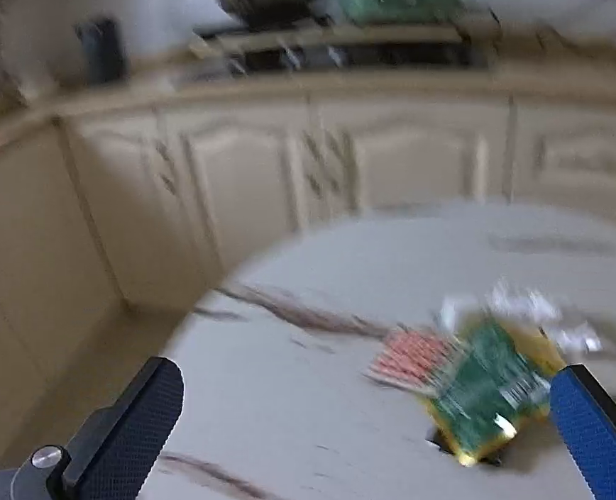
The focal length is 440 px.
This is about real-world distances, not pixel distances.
Input: Say how far point <553, 179> is from point <225, 253>. Roughly is fine.
Output: about 87 centimetres
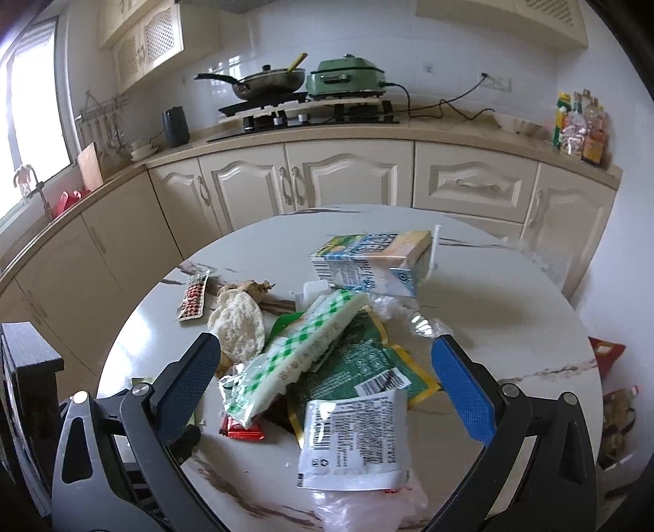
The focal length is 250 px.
Input: Say how far point <185, 332> is from point <382, 115>. Roughly is fine.
Output: about 94 centimetres
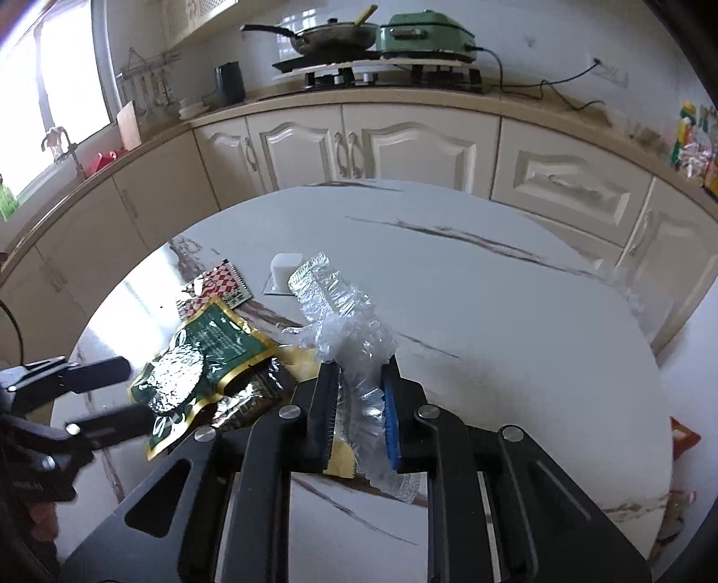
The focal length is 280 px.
Input: Say how far point <505, 440> is from point <495, 391>. Roughly is fine.
Output: about 9 centimetres
